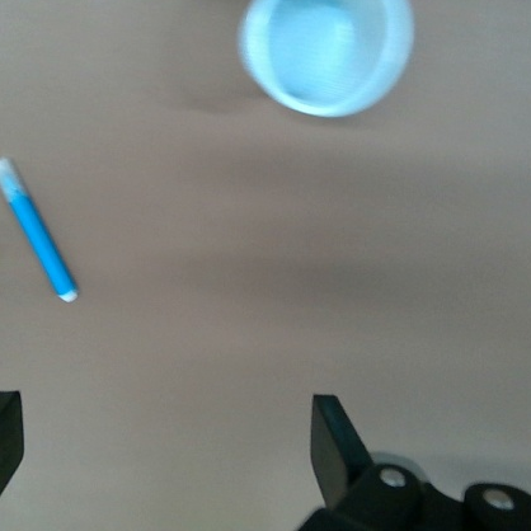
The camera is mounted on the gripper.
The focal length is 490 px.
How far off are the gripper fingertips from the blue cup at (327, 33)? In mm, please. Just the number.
298
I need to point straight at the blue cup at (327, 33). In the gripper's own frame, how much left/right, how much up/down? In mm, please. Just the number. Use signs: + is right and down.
102, -178
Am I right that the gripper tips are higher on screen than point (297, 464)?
yes
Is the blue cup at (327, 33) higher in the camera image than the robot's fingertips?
yes
